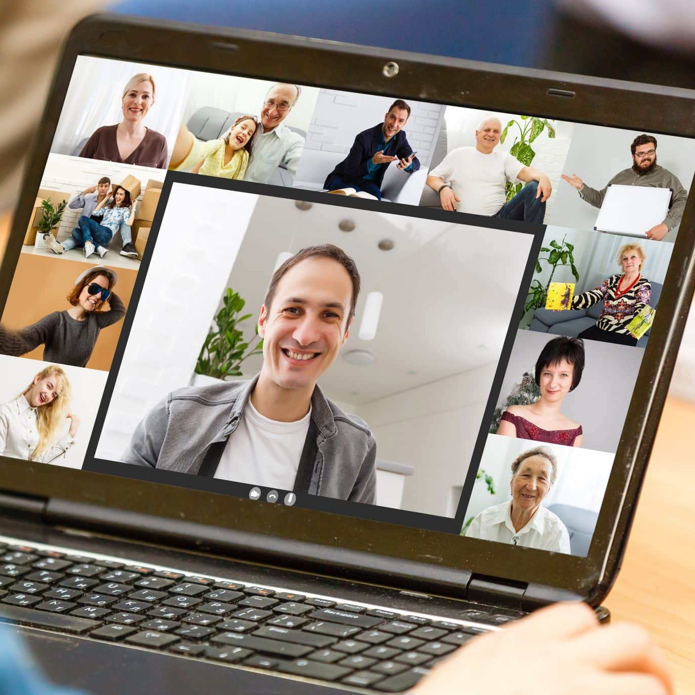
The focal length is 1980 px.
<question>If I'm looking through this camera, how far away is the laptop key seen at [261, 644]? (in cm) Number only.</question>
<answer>85.8</answer>
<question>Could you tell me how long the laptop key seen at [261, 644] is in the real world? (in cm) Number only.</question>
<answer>4.2</answer>
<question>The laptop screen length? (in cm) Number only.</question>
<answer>31.2</answer>
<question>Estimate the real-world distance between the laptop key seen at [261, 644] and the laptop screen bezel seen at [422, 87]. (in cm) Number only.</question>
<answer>30.4</answer>
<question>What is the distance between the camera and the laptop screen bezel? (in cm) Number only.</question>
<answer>99.1</answer>
